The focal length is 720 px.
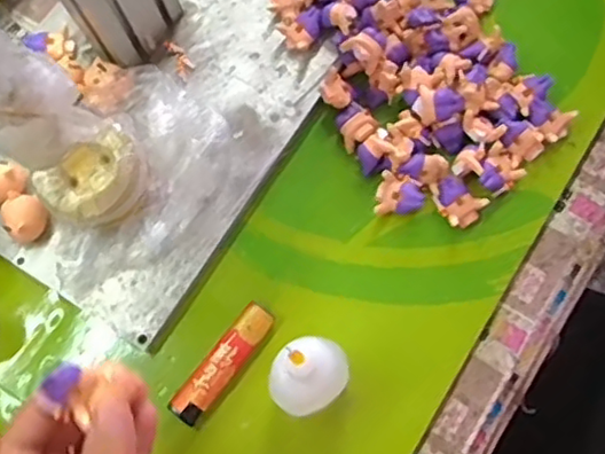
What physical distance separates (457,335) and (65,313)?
24.5cm

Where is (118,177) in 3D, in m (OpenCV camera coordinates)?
(-0.108, -0.029, 0.427)

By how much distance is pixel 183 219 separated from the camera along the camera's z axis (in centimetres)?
45.8

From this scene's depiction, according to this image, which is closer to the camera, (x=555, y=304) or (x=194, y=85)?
(x=555, y=304)

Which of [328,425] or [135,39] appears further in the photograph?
[135,39]

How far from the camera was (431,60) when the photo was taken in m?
0.475

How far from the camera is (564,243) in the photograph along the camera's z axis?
450mm

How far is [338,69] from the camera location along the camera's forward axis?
48.3 cm

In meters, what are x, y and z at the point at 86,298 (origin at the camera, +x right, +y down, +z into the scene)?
(-0.134, 0.044, 0.452)

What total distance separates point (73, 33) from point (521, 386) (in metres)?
0.378

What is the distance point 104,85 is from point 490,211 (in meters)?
0.260

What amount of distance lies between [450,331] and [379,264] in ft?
0.196

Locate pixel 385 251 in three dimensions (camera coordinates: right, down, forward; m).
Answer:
(0.052, 0.016, 0.454)

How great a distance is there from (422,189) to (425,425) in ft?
0.476

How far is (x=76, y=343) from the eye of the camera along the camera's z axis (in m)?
0.450

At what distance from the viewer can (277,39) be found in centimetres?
49.5

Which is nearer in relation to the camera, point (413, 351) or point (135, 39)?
point (413, 351)

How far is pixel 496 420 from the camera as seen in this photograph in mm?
423

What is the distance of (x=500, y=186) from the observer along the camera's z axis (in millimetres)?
447

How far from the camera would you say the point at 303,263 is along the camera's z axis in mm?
458

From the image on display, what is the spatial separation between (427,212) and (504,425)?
0.449ft
